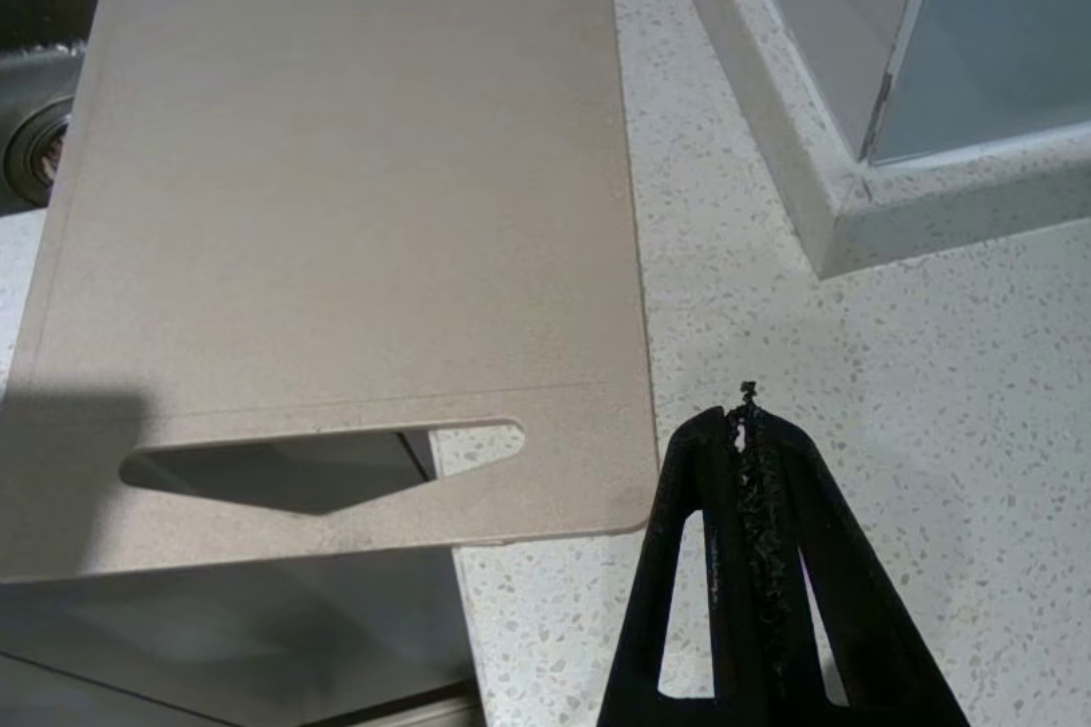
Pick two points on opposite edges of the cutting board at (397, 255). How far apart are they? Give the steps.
Physical size ≈ 24.1 cm
Endpoints: (31, 286), (635, 235)
Size in the image = √((635 − 31)² + (286 − 235)²) = 606 px
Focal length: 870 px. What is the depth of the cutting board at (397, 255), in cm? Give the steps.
Depth = focal length × physical size ÷ size in the image = 870 × 24.1 ÷ 606 = 34.6 cm
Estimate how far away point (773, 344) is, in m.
0.351
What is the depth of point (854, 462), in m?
0.331
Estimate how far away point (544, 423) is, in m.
0.329
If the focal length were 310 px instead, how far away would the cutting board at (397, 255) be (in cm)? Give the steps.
Depth = focal length × physical size ÷ size in the image = 310 × 24.1 ÷ 606 = 12.3 cm
